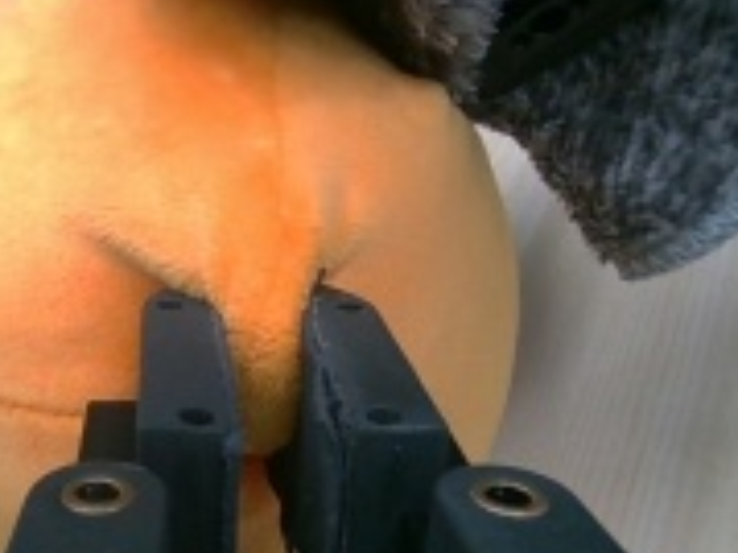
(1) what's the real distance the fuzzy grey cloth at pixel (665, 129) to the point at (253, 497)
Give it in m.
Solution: approx 0.090 m
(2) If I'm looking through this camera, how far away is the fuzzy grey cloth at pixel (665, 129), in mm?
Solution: 150 mm.
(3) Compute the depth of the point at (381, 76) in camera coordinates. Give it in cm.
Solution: About 14.0 cm from the camera.
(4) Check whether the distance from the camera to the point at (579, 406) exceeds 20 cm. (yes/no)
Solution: Yes.
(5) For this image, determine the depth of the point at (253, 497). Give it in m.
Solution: About 0.099 m.
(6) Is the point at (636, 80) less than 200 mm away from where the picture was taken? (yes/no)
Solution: Yes.
